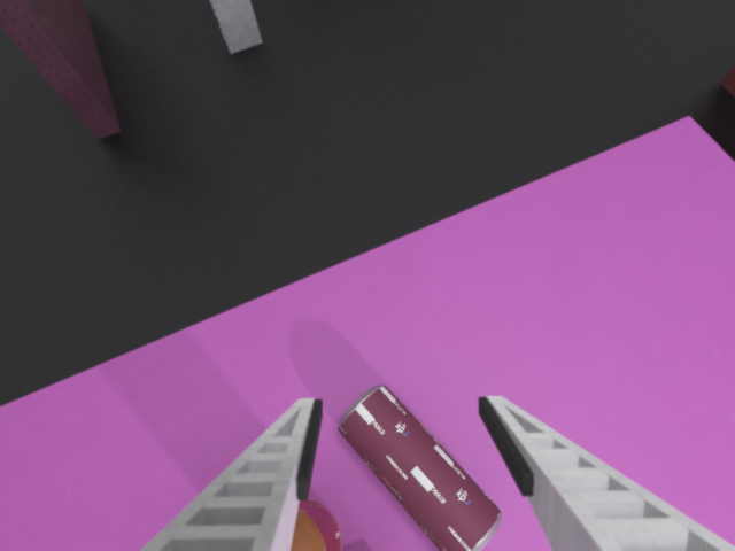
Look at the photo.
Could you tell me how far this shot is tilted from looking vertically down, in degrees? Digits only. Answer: 24
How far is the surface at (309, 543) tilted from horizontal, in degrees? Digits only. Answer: 58
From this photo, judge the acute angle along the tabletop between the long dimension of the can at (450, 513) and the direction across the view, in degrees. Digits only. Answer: 48
